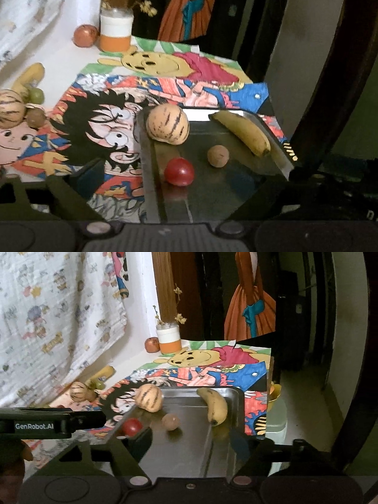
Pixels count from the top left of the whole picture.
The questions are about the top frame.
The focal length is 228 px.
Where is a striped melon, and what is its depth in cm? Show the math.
Position in the image: (167, 126)
Opposite edges: (147, 117), (189, 128)
Size in the image = sqrt((189 - 147)^2 + (128 - 117)^2) = 43 px
Actual size: about 5.4 cm
Depth = focal length * actual size / size in the image = 228 * 5.4 / 43 = 28.6 cm
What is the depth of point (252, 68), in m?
2.325
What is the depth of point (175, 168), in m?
0.230
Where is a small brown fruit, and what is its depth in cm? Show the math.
Position in the image: (218, 155)
Opposite edges: (218, 144), (218, 168)
Size in the image = 168 - 144 = 24 px
Actual size: about 2.8 cm
Depth = focal length * actual size / size in the image = 228 * 2.8 / 24 = 26.6 cm
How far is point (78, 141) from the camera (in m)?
0.270
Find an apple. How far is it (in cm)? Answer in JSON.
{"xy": [85, 35], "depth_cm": 54.1}
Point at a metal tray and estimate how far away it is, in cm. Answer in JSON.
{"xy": [227, 185], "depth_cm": 24.7}
